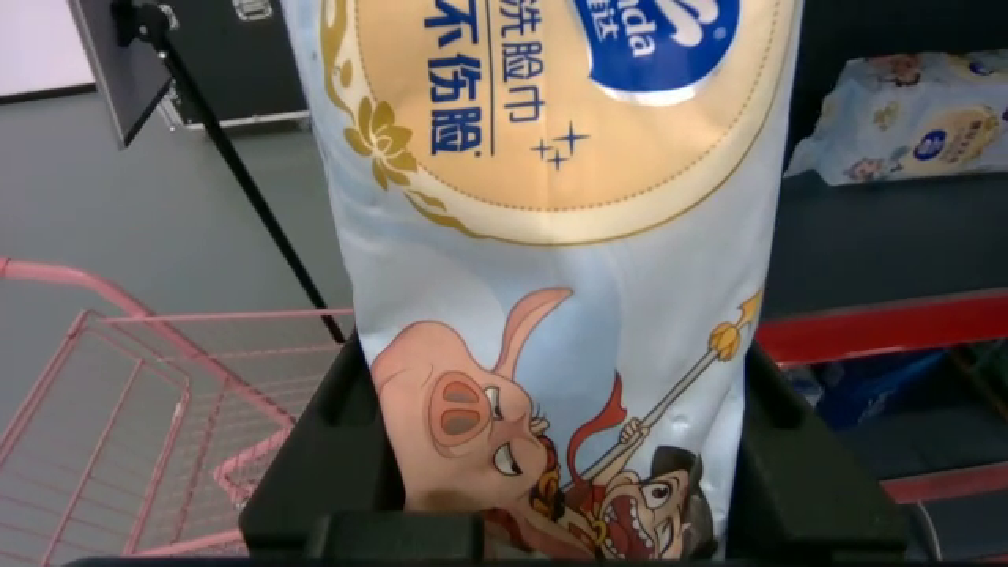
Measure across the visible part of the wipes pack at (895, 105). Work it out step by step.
Actual size ≈ 11.9 cm
Edges: (891, 55), (902, 179)
Apparent size = √((902 − 891)² + (179 − 55)²) = 124 px
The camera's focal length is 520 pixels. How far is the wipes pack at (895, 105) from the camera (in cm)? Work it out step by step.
Depth = focal length × actual size ÷ apparent size = 520 × 11.9 ÷ 124 = 49.9 cm
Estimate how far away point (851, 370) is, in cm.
69.0
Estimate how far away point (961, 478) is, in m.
0.756
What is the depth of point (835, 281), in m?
0.449
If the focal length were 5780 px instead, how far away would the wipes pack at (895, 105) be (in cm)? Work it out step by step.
Depth = focal length × actual size ÷ apparent size = 5780 × 11.9 ÷ 124 = 554.7 cm
